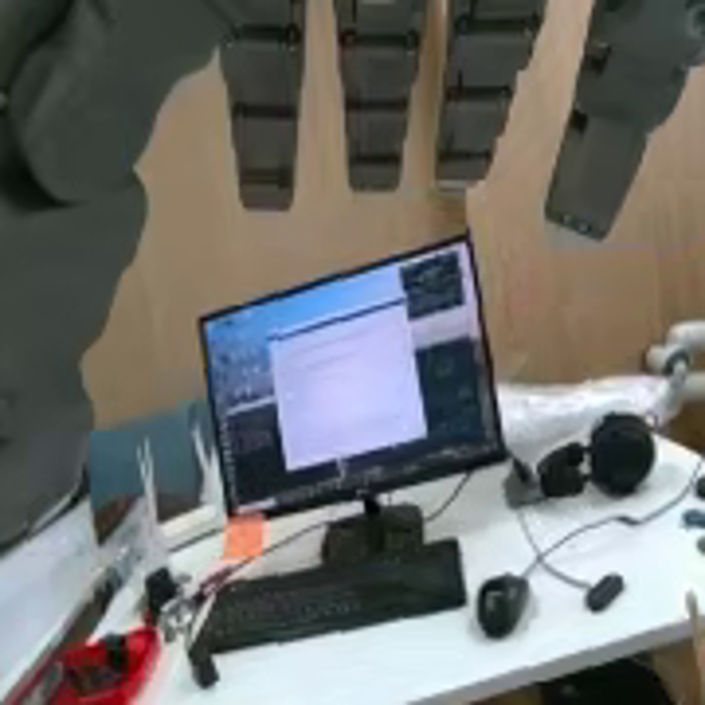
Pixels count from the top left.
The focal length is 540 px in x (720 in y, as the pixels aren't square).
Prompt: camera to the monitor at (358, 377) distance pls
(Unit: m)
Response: approximately 1.017 metres

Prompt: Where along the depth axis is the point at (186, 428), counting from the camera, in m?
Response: approximately 2.444 metres

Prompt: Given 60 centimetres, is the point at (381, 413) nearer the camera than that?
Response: nope

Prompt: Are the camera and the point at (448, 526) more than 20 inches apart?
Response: yep

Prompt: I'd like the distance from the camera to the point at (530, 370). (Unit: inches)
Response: approximately 99.8 inches

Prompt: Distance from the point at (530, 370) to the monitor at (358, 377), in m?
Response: approximately 1.730 metres

